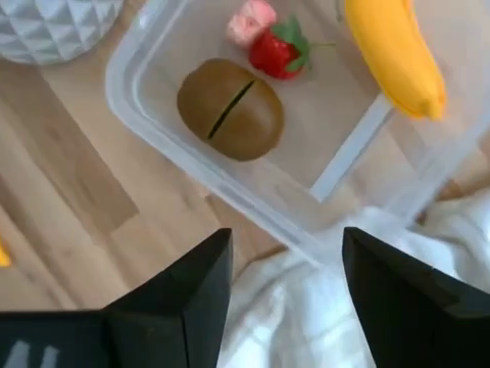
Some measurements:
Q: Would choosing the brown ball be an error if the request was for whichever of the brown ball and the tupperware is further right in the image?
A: Yes
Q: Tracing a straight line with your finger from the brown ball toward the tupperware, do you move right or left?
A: Right
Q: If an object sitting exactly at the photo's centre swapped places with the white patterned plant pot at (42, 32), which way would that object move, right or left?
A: Left
